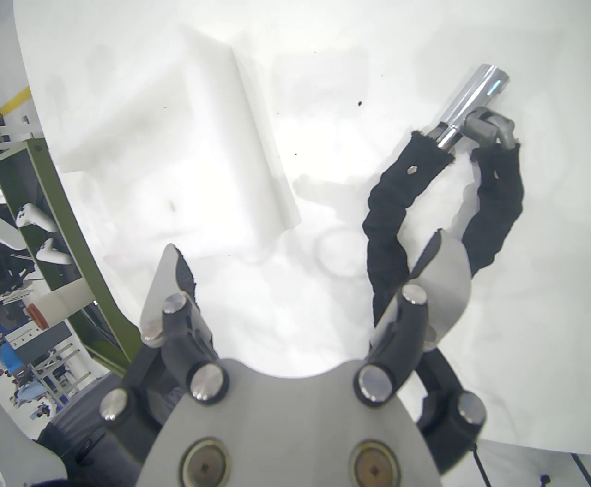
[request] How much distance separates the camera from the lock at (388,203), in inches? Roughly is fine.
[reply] 6 in
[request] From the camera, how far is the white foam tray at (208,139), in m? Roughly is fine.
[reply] 0.15 m
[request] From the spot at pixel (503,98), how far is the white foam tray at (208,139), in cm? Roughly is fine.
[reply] 19 cm
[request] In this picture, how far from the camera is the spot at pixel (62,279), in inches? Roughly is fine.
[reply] 25 in
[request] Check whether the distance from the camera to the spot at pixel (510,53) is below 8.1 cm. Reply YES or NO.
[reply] NO
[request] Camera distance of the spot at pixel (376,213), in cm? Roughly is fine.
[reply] 16 cm
